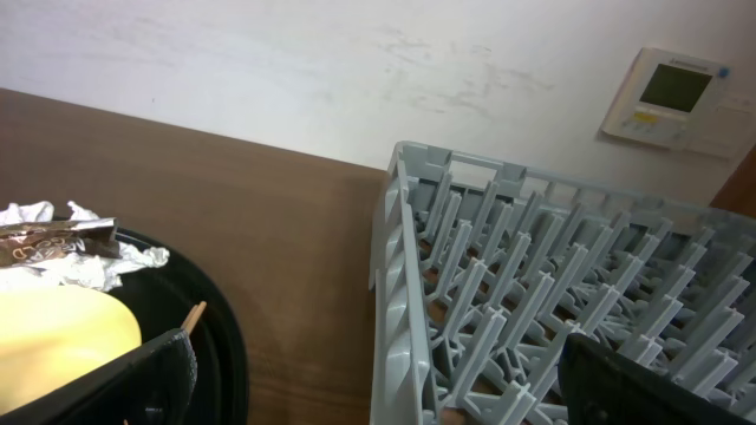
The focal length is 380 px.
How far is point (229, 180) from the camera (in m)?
0.494
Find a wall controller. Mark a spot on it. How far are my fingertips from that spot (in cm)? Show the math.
Where the fingertips would meet: at (373, 352), depth ≈ 9.5 cm
Wall controller: at (675, 89), depth ≈ 53.8 cm
Forward = object depth - fingertip depth = 53.8 - 9.5 = 44.3 cm
Right of the fingertips ≈ 42.6 cm
Down from the fingertips ≈ -20.8 cm
Straight-line distance = √(forward² + right² + down²) = √(44.3² + 42.6² + (-20.8)²) = 64.9 cm
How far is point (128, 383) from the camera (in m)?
0.070
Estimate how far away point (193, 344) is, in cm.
27.2
